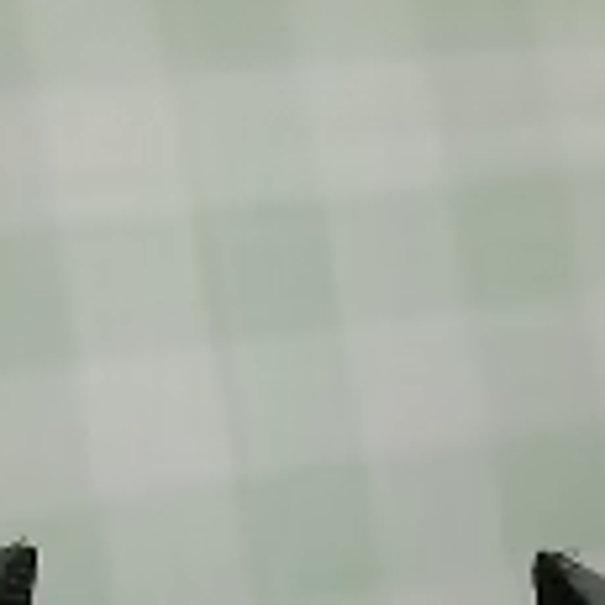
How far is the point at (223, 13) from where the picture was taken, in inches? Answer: Roughly 14.8 in
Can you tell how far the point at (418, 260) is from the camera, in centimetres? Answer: Roughly 38.0 cm
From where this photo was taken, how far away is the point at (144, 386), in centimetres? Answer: Roughly 35.4 cm
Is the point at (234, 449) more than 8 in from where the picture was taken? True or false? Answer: True
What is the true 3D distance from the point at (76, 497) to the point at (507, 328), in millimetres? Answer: Roughly 138 mm
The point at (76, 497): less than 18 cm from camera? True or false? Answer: False
